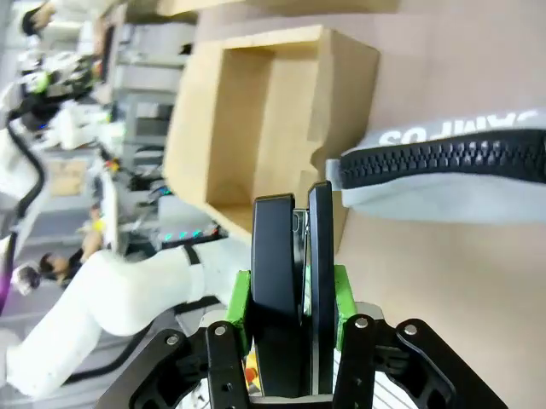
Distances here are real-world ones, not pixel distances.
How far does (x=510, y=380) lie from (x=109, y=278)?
0.572 meters

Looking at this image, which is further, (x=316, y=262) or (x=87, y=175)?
(x=87, y=175)

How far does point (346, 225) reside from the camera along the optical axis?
348mm

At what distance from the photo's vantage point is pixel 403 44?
0.860ft

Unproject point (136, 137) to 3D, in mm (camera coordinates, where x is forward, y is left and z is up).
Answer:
(1871, 891, 482)

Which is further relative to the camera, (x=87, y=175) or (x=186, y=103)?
(x=87, y=175)

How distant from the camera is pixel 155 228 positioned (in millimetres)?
2218

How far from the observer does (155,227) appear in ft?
7.200

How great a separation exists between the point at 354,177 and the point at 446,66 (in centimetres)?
14.3

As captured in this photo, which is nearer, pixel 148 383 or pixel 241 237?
pixel 148 383

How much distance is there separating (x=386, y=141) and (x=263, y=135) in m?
0.228

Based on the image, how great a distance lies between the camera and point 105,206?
2.165m

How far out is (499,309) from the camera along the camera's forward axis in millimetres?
214

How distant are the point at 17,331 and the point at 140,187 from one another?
101.63 inches

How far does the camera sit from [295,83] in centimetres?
38.9

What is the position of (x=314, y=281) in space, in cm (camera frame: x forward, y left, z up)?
(12.3, -1.7, -2.9)

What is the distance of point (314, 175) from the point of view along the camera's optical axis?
28.3 centimetres
